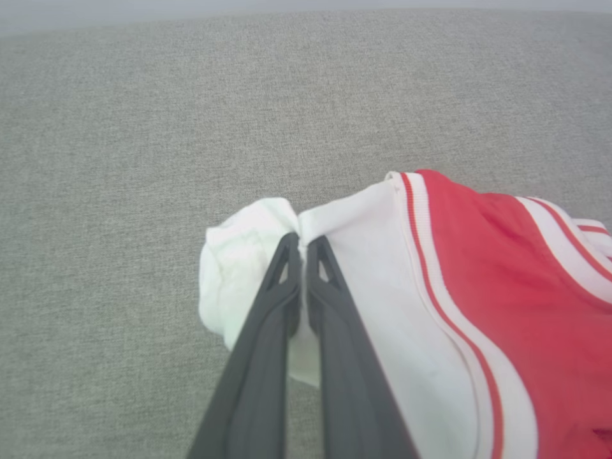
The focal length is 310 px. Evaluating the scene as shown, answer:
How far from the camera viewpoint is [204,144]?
206mm

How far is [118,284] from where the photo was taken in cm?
16.9

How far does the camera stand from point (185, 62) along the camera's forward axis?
0.242 meters

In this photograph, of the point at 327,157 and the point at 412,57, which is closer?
the point at 327,157

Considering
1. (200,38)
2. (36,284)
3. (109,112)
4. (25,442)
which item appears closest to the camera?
(25,442)

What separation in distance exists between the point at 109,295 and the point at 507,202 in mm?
229

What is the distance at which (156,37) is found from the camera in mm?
260

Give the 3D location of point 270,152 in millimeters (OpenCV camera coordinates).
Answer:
(-23, -51, 203)

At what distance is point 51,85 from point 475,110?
321mm

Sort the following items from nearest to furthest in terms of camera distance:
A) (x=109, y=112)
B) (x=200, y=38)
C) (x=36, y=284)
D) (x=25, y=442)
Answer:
(x=25, y=442) < (x=36, y=284) < (x=109, y=112) < (x=200, y=38)

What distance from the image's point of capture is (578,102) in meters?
0.232

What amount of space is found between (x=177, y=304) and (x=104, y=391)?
5.1 centimetres

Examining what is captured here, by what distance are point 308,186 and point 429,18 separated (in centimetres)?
22.1

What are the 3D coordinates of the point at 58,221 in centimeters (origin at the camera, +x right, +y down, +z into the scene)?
(-14.6, -0.5, 18.3)

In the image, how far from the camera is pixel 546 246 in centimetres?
16.4

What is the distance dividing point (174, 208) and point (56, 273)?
0.233 feet

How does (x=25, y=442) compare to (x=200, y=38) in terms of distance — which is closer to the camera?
(x=25, y=442)

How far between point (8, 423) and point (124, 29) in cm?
28.7

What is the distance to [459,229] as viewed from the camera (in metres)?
0.175

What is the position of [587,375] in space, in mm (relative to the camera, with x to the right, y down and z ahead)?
(131, 68, 137)

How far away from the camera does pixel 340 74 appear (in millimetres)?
236

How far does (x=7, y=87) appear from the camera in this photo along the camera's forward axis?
0.232m

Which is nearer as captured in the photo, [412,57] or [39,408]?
[39,408]
